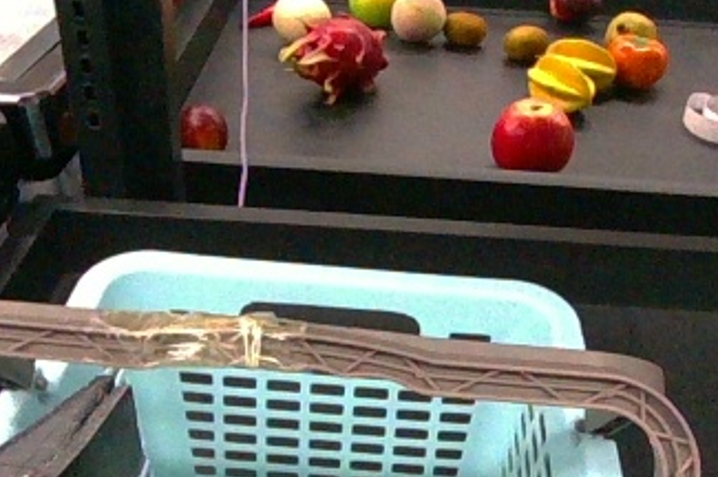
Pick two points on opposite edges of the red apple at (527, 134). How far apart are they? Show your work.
Real size ~ 9.2 cm
Edge pixels: (493, 134), (573, 134)
Apparent size = 573 - 493 = 80 px
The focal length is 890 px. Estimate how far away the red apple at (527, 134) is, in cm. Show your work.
Distance from the camera = focal length * real size / apparent size = 890 * 9.2 / 80 = 102.3 cm
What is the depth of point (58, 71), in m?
0.819
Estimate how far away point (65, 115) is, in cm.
81.2
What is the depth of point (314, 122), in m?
1.127
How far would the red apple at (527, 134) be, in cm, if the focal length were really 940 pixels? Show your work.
Distance from the camera = focal length * real size / apparent size = 940 * 9.2 / 80 = 108.1 cm
